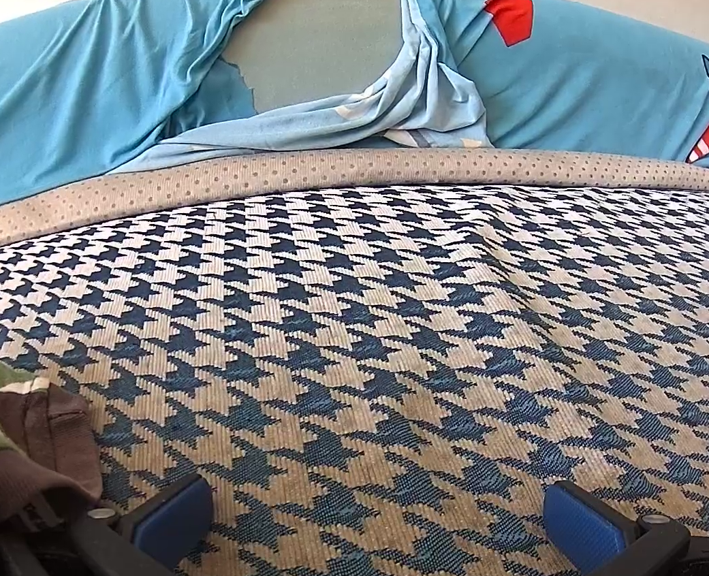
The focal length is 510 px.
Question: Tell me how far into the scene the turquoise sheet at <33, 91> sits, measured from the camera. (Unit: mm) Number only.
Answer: 301

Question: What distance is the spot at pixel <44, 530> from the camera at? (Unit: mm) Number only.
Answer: 74

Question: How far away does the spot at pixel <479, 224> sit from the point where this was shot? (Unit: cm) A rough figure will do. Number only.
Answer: 28

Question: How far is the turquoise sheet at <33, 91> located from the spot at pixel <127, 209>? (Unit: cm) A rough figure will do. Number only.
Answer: 13

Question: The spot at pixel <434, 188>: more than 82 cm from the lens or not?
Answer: no

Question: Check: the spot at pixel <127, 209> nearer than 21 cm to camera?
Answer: no

